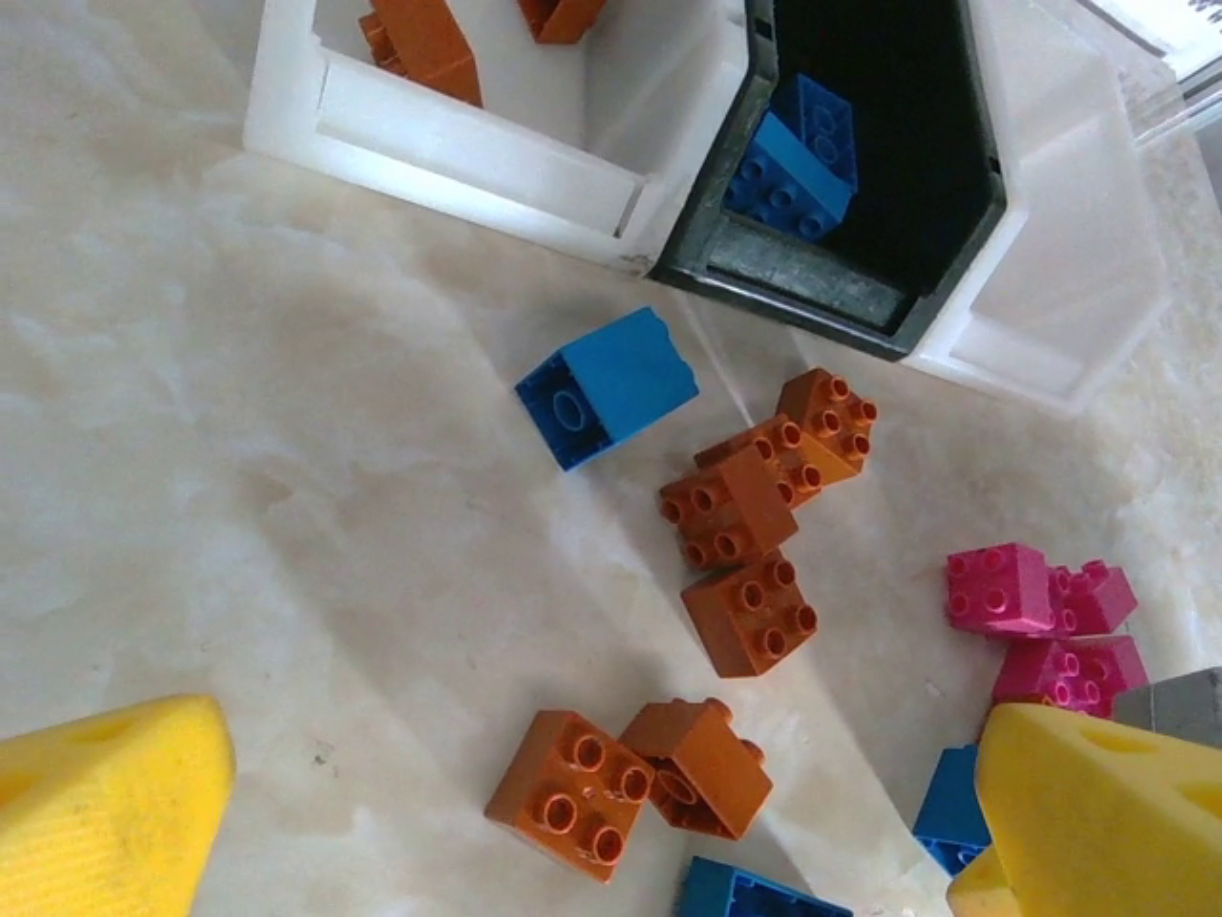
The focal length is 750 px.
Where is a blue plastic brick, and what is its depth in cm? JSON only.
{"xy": [621, 377], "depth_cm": 21.9}
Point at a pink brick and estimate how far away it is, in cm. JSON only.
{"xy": [995, 583], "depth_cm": 29.9}
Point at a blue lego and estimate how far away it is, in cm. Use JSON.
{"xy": [951, 830], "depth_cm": 26.3}
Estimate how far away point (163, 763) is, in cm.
8.1
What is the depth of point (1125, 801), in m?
0.069
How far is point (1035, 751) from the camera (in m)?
0.083
